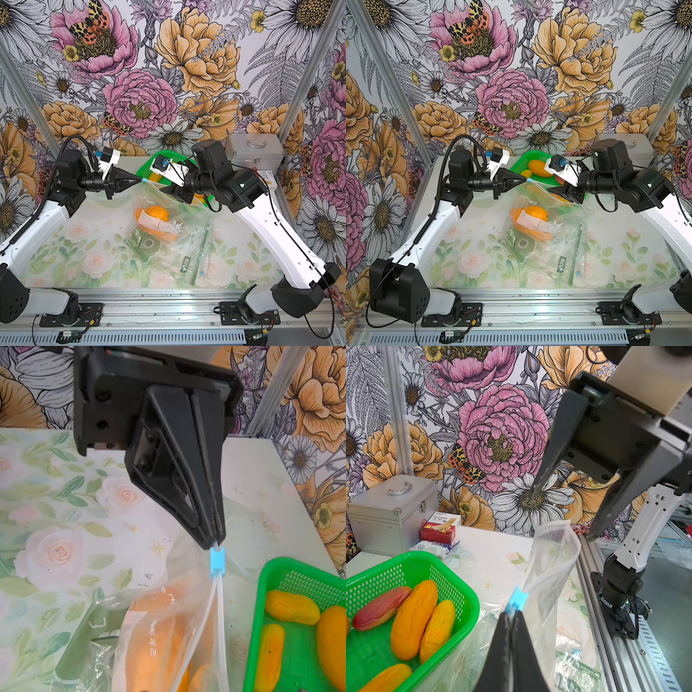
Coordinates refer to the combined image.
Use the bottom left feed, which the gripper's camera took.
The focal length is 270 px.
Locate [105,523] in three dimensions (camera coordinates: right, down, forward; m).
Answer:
(-0.126, 0.011, 0.561)

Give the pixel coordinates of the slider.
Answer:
(216, 562)

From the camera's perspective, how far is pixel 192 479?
0.150 m

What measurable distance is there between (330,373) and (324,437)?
13.3cm

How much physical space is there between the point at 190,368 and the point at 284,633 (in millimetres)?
441

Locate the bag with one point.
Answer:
(162, 650)

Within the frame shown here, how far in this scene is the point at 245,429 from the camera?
0.838m

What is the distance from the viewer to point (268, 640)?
43.1 centimetres

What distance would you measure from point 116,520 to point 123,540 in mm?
45

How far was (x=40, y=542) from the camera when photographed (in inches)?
20.44

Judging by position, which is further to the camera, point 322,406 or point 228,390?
point 322,406

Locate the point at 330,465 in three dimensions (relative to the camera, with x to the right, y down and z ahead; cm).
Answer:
(39.5, -12.5, 62.7)

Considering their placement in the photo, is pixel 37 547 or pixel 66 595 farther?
pixel 37 547

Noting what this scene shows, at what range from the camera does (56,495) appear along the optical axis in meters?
0.577

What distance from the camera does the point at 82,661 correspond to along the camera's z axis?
1.397 feet

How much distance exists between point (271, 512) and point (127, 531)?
361mm

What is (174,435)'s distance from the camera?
0.151 meters

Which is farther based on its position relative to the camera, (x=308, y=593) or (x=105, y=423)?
(x=308, y=593)

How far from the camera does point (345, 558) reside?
1.940ft
